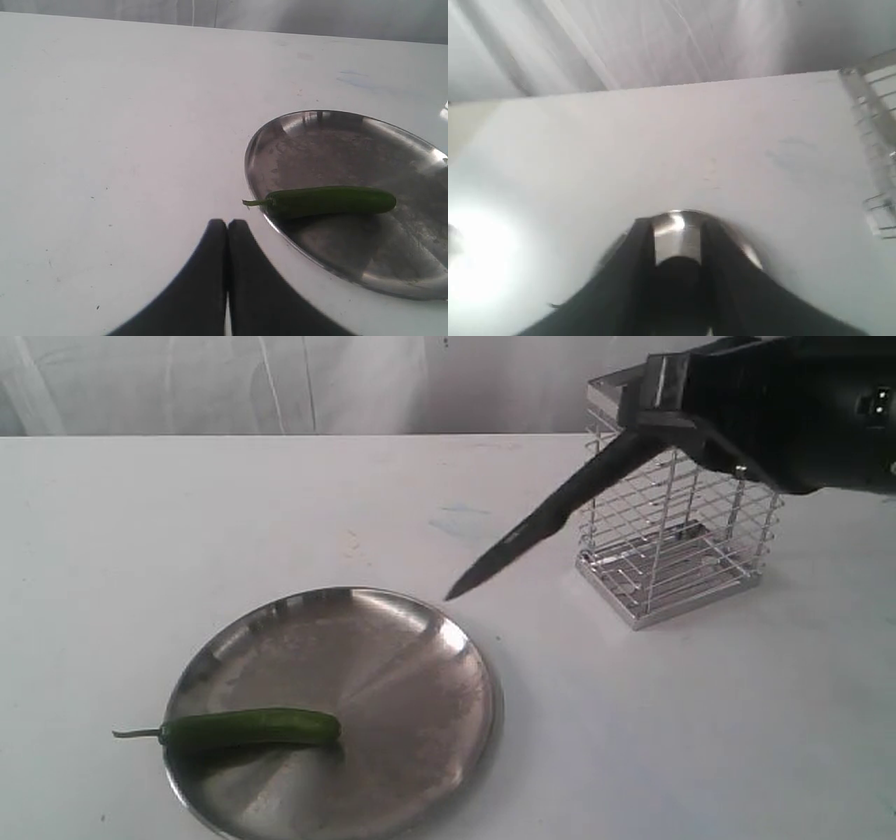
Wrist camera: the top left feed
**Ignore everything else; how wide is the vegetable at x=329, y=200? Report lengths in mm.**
24 millimetres

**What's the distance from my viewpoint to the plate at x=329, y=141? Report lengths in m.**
0.416 metres

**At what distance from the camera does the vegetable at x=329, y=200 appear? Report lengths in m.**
0.302 metres

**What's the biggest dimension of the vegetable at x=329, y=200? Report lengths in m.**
0.125 metres

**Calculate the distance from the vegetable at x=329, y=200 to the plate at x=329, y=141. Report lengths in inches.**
5.2 inches

